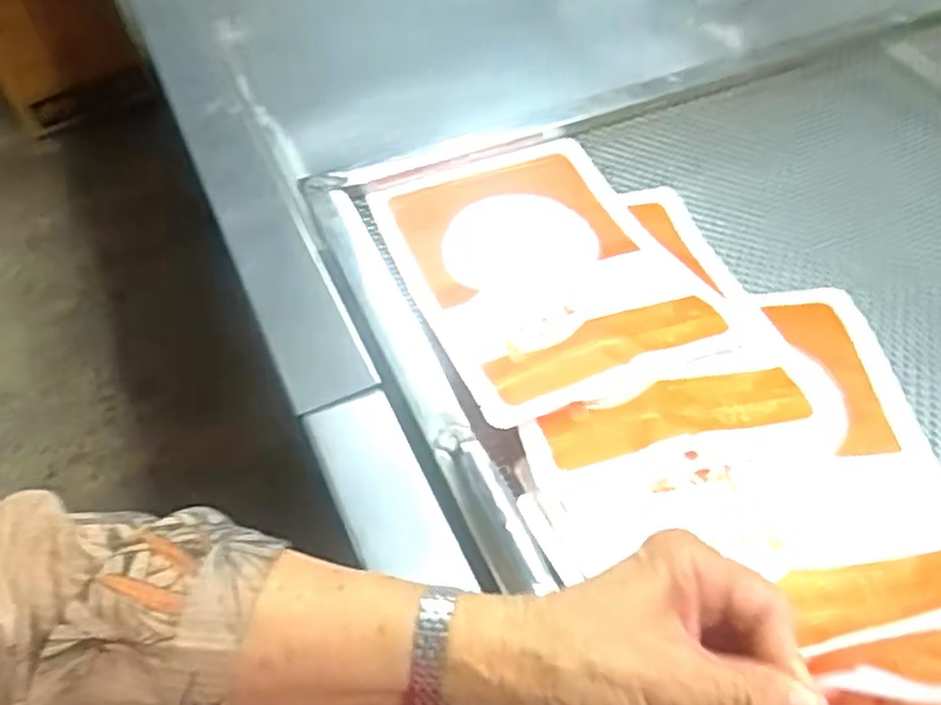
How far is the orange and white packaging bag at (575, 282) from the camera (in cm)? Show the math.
Endpoints: (498, 155), (623, 395)
True size ≈ 17.7 cm
Size in pixels = sqrt((623 - 498)^2 + (395 - 155)^2) = 271 px
Focal length ≈ 780 px
Depth = focal length * true size / size in pixels = 780 * 17.7 / 271 = 50.9 cm
